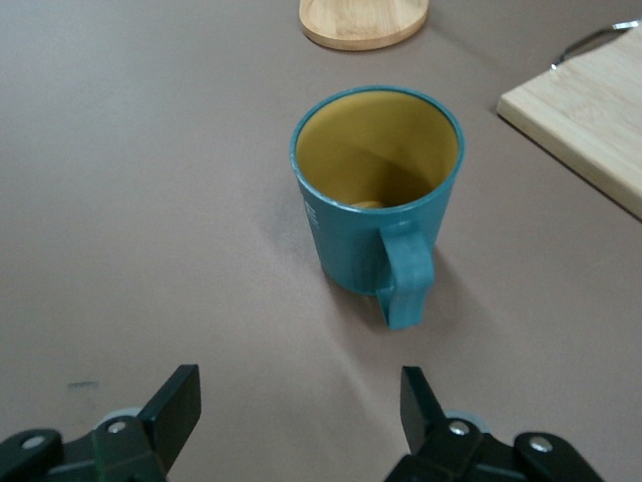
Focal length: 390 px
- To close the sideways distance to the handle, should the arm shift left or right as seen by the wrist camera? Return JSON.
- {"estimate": "right"}
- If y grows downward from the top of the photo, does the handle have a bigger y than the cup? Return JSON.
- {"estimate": "yes"}
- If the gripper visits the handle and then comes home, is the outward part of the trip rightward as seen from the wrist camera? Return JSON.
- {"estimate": "yes"}
